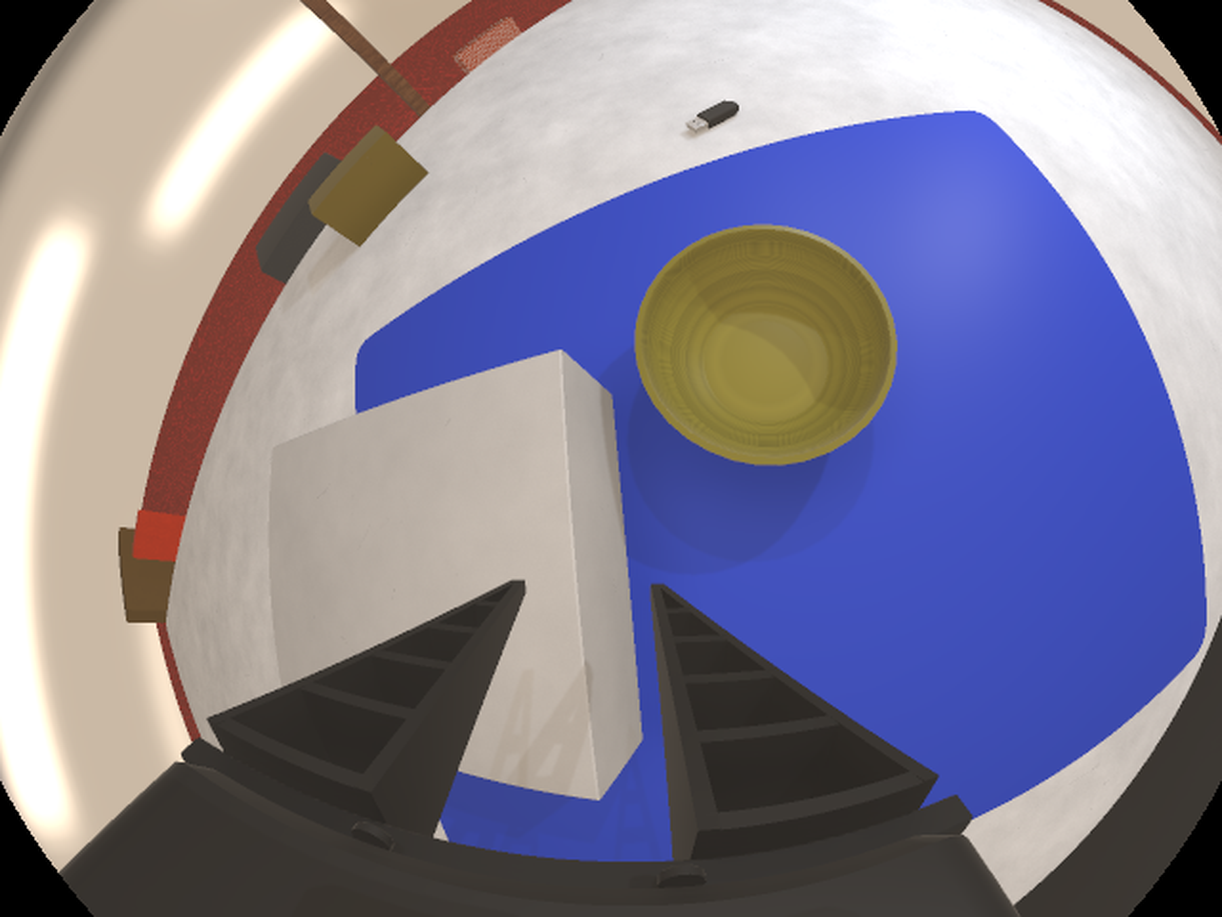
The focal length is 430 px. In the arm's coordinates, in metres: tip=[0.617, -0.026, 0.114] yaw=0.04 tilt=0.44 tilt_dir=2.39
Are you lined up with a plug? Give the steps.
Plug: at (713, 115)
Spot straight below the gripper: (657, 568)
Offset right in the picture: about 0.050 m
Offset up in the picture: about 0.305 m
Picture right, in the arm's axes = (cos(yaw), sin(yaw)) = (cos(0.04), sin(0.04)) = (0.999, 0.040)
Picture up, in the arm's axes = (-sin(yaw), cos(yaw)) = (-0.040, 0.999)
Move = offset right * picture right + offset up * picture up = 0.050 * (0.999, 0.040) + 0.305 * (-0.040, 0.999) = (0.038, 0.307) m
Goal = tip + move = (0.617, -0.026) + (0.038, 0.307) = (0.655, 0.281) m
Distance to move = sqrt(0.038^2 + 0.307^2) = 0.309 m
Lined up (within 0.02 m)? 0.309 >= 0.02, so no
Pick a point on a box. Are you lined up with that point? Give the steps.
Box: at (466, 528)
Spot straight below the gripper: (657, 568)
Offset right in the picture: about -0.067 m
Offset up in the picture: about 0.017 m
Picture right, in the arm's axes = (cos(yaw), sin(yaw)) = (cos(0.04), sin(0.04)) = (0.999, 0.040)
Picture up, in the arm's axes = (-sin(yaw), cos(yaw)) = (-0.040, 0.999)
Move = offset right * picture right + offset up * picture up = -0.067 * (0.999, 0.040) + 0.017 * (-0.040, 0.999) = (-0.068, 0.014) m
Goal = tip + move = (0.617, -0.026) + (-0.068, 0.014) = (0.549, -0.012) m
Distance to move = sqrt((-0.068)^2 + 0.014^2) = 0.069 m
Lined up (within 0.02 m)? 0.069 >= 0.02, so no
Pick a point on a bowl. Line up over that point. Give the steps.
Bowl: at (766, 344)
Spot straight below the gripper: (657, 568)
Offset right in the picture: about 0.059 m
Offset up in the picture: about 0.112 m
Picture right, in the arm's axes = (cos(yaw), sin(yaw)) = (cos(0.04), sin(0.04)) = (0.999, 0.040)
Picture up, in the arm's axes = (-sin(yaw), cos(yaw)) = (-0.040, 0.999)
Move = offset right * picture right + offset up * picture up = 0.059 * (0.999, 0.040) + 0.112 * (-0.040, 0.999) = (0.054, 0.114) m
Goal = tip + move = (0.617, -0.026) + (0.054, 0.114) = (0.671, 0.088) m
Distance to move = sqrt(0.054^2 + 0.114^2) = 0.126 m
Lined up already (within 0.02 m)? 0.126 >= 0.02, so no
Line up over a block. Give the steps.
Block: at (365, 186)
Spot straight below the gripper: (657, 568)
Offset right in the picture: about -0.276 m
Offset up in the picture: about 0.334 m
Picture right, in the arm's axes = (cos(yaw), sin(yaw)) = (cos(0.04), sin(0.04)) = (0.999, 0.040)
Picture up, in the arm's axes = (-sin(yaw), cos(yaw)) = (-0.040, 0.999)
Move = offset right * picture right + offset up * picture up = -0.276 * (0.999, 0.040) + 0.334 * (-0.040, 0.999) = (-0.289, 0.323) m
Goal = tip + move = (0.617, -0.026) + (-0.289, 0.323) = (0.328, 0.297) m
Distance to move = sqrt((-0.289)^2 + 0.323^2) = 0.433 m
Lined up already (within 0.02 m)? 0.433 >= 0.02, so no
